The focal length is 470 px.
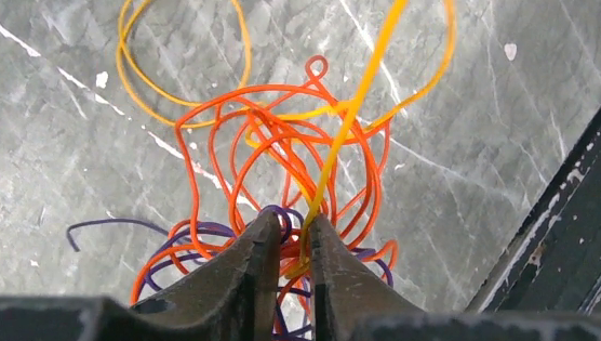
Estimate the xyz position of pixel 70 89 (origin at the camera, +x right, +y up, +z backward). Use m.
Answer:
(-0.124, 0.044, -0.253)

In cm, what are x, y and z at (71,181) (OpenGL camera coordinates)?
(-12.4, -0.6, -25.6)

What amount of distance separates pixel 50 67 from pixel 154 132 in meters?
0.06

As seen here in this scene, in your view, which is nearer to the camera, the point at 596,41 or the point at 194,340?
the point at 194,340

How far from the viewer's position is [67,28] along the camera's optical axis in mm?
252

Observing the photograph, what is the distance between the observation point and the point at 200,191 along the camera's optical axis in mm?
265

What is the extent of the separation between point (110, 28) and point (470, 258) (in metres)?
0.25

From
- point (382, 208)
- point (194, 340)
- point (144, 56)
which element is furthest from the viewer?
point (382, 208)

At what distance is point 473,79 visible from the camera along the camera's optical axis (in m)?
0.29

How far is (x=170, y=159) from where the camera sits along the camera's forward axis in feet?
0.86

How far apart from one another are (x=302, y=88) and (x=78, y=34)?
0.12 m

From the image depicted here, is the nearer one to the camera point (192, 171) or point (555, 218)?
point (192, 171)

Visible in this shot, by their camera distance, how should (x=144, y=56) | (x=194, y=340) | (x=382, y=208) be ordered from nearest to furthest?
(x=194, y=340)
(x=144, y=56)
(x=382, y=208)

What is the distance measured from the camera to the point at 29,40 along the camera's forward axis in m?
0.25

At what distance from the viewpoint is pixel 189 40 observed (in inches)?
10.28

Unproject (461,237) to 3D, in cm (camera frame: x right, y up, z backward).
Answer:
(10.0, -4.2, -28.9)

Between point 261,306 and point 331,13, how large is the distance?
8.35 inches

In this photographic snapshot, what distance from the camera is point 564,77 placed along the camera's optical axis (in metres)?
0.29

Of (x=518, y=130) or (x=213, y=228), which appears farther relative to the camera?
(x=518, y=130)

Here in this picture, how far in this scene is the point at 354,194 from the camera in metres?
0.28

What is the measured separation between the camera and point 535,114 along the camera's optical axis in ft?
0.96

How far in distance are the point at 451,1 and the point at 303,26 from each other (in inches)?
3.69

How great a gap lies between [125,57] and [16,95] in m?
0.06
